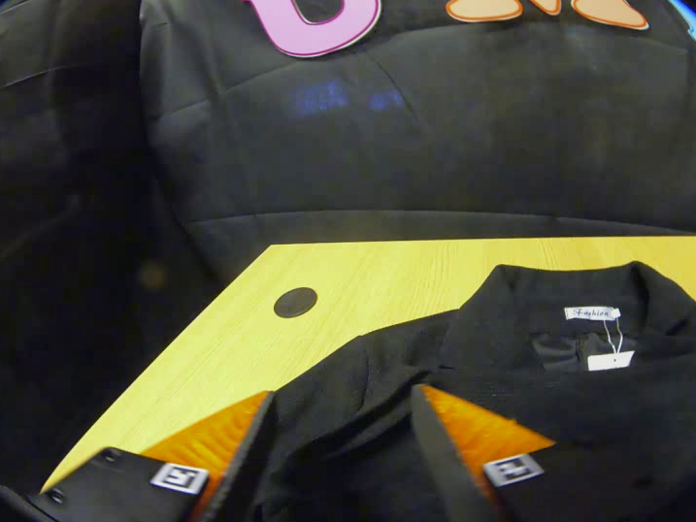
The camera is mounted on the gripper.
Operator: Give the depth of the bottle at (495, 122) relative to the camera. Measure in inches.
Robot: No bottle in view, so I can't say.
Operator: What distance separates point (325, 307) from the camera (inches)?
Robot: 12.3 inches
